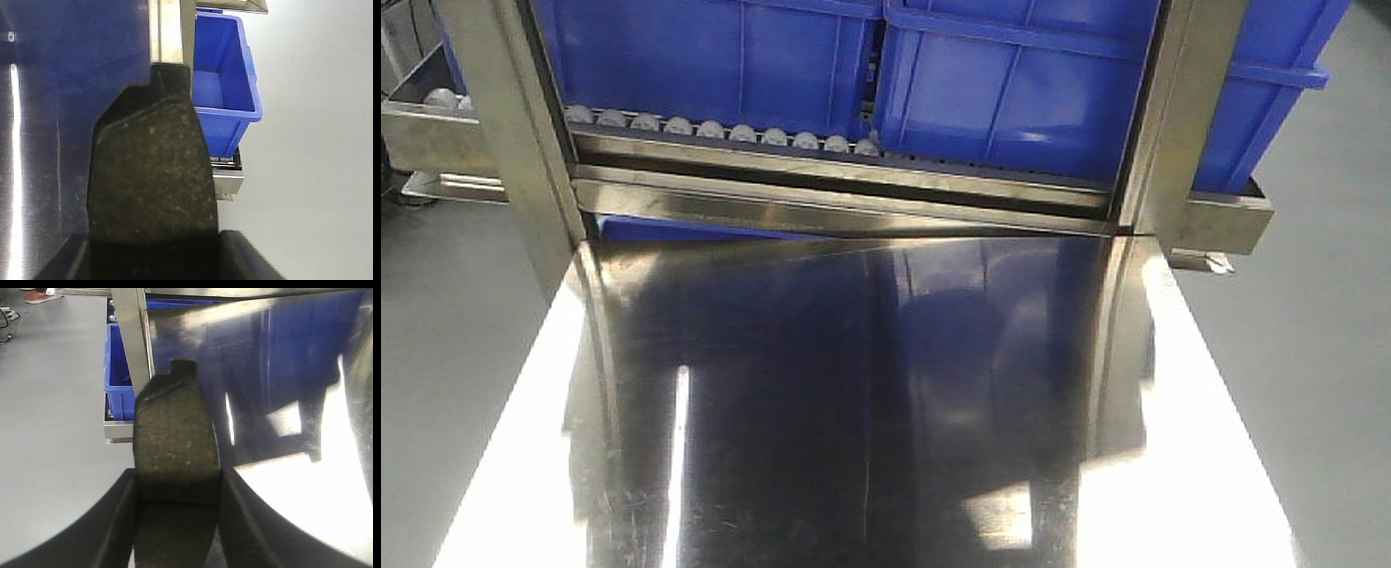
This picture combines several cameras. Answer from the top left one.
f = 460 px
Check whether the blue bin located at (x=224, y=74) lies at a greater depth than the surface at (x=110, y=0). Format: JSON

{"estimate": true}

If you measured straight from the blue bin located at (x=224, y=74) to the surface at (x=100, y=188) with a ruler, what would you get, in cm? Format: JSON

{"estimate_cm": 130.9}

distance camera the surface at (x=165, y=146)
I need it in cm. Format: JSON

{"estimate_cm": 11.6}

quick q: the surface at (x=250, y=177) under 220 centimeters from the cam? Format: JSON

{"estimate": true}

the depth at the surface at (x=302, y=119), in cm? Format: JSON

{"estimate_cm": 156.0}

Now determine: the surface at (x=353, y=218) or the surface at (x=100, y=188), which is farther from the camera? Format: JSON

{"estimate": "surface at (x=353, y=218)"}

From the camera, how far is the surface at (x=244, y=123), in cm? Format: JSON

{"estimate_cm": 107.1}

